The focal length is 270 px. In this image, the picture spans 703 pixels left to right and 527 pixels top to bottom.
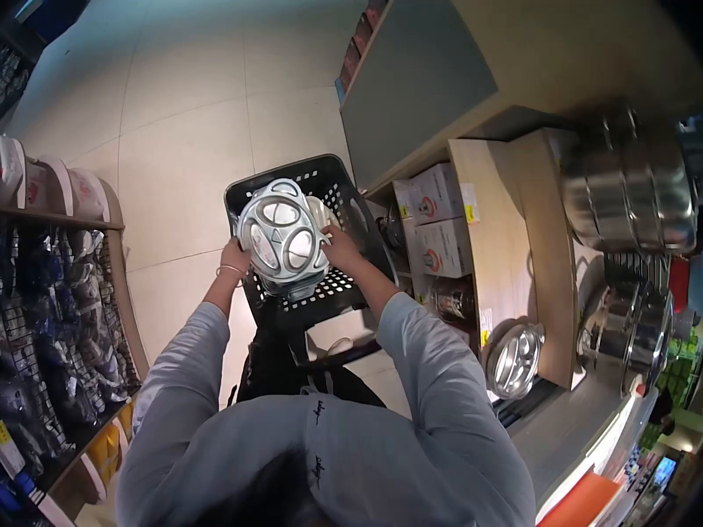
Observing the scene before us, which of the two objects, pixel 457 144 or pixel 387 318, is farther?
pixel 457 144

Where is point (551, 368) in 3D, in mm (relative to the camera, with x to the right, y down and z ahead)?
(623, 318, 624)

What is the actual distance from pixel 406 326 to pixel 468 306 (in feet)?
1.57

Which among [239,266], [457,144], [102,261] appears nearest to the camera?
[239,266]

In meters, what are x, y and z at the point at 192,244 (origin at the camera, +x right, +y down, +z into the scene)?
(-0.761, -0.093, 1.143)

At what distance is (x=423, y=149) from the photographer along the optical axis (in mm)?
638

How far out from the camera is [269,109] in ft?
4.00

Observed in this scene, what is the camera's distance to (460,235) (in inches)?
28.51

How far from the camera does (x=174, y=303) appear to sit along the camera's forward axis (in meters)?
1.16

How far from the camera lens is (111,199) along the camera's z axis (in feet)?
3.20

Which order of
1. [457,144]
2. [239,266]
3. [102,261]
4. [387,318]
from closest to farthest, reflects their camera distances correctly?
[387,318], [239,266], [457,144], [102,261]

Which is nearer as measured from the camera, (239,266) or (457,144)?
(239,266)

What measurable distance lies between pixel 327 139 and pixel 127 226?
115.6 cm

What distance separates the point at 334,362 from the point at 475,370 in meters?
0.28

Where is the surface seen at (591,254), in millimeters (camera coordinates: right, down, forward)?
(629, -28, 501)

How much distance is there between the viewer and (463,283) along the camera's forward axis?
0.80m

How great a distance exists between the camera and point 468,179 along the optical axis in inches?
22.37

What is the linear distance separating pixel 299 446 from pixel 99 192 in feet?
4.80

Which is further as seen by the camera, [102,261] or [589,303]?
[102,261]

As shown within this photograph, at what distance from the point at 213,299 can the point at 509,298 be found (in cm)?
67.6

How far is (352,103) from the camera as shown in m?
1.07

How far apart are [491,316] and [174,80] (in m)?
1.94

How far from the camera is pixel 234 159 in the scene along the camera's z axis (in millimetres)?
1216
